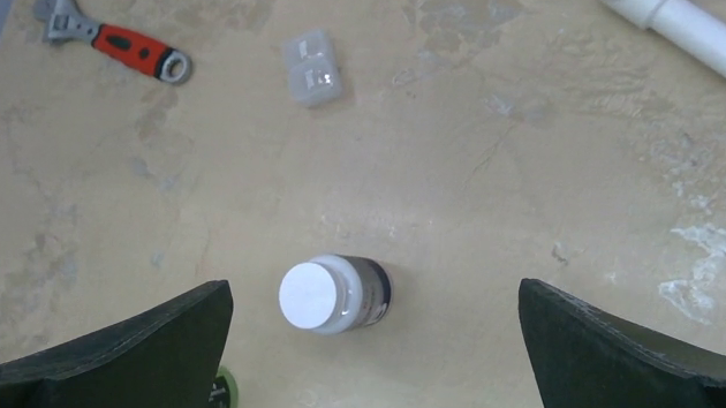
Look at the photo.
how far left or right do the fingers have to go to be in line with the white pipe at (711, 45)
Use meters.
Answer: Right 0.212 m
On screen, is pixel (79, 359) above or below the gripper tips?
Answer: Below
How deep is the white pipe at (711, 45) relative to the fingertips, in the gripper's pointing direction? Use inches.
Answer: Approximately 7.4 in
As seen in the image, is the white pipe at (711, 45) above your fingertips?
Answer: Yes
